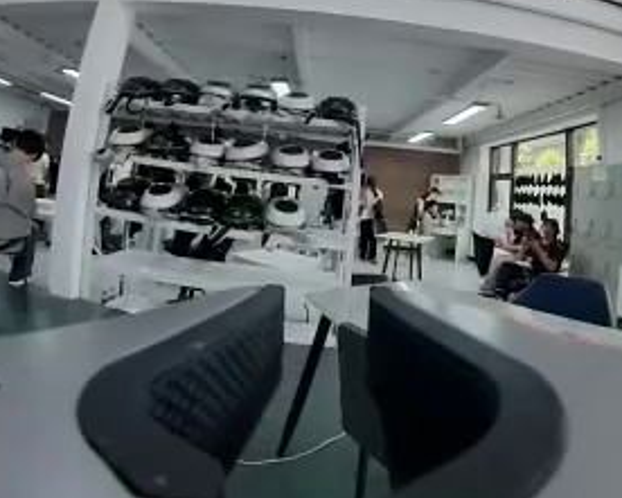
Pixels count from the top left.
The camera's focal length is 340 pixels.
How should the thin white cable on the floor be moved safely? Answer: Lift it gently with some slack and avoid tugging on its ends.
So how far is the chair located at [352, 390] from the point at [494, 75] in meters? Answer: about 4.15 m
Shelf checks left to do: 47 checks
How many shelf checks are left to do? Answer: There are 47 checks left to do.
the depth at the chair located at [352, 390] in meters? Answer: about 0.92 m
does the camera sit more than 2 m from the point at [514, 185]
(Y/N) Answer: Y
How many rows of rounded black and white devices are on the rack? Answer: There are three rows of them on the rack.
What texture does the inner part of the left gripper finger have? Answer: A dark, grid-like texture
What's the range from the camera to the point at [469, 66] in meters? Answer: about 3.20 m
